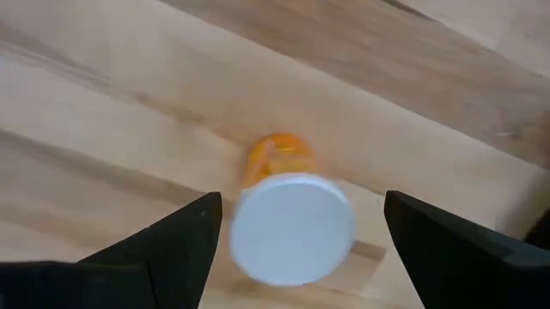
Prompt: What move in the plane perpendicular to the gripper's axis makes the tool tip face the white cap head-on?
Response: Adjust 6 mm to the left and 4 mm down.

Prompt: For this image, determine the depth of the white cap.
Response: I'd say 100 mm.

